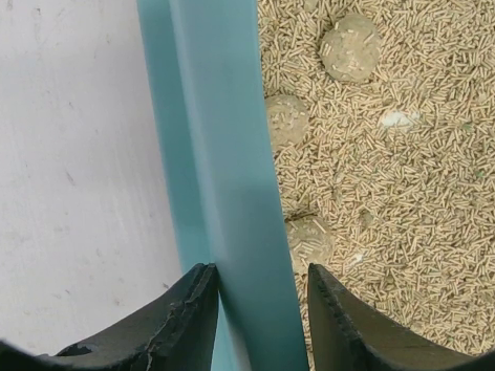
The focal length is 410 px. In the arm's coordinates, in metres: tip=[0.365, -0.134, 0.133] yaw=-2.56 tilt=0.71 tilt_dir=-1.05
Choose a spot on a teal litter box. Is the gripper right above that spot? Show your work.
Teal litter box: pixel (197, 13)
Going straight down, the gripper lands at: (262, 271)
Gap right in the picture ≈ -0.017 m
Gap up in the picture ≈ 0.075 m
Picture right, in the arm's axes = (cos(yaw), sin(yaw)) = (cos(-2.56), sin(-2.56)) = (-0.836, -0.549)
Picture up, in the arm's axes = (-sin(yaw), cos(yaw)) = (0.549, -0.836)
Move = gap right × picture right + gap up × picture up = -0.017 × (-0.836, -0.549) + 0.075 × (0.549, -0.836) = (0.055, -0.053) m
New position = tip + move = (0.365, -0.134) + (0.055, -0.053) = (0.420, -0.187) m
Distance to move = √(0.055² + (-0.053)²) = 0.076 m
Lined up (within 0.02 m)? 0.076 ≥ 0.02, so no
